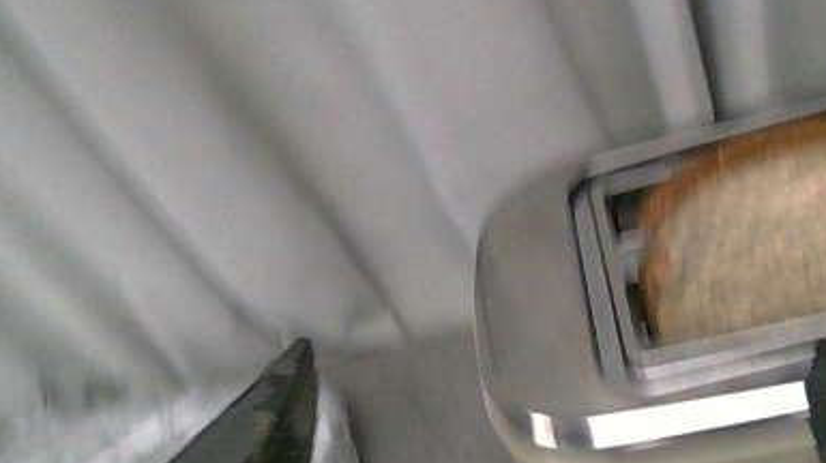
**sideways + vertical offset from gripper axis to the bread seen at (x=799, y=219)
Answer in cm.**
9.2 right, 7.7 down

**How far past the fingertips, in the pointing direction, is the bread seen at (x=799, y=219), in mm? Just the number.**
148

